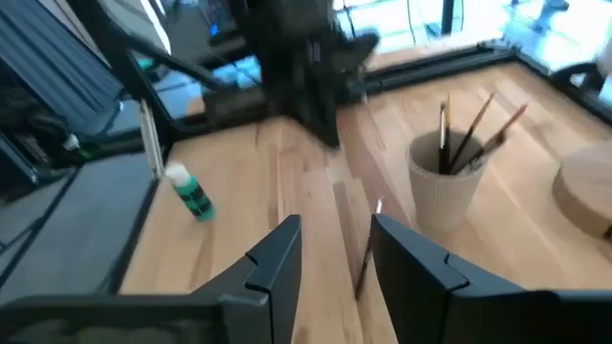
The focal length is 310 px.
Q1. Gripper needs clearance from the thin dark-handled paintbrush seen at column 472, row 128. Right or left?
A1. Left.

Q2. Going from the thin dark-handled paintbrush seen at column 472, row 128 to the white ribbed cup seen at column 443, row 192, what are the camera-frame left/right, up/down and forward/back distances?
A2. Left: 3.7 cm; down: 6.9 cm; back: 1.1 cm.

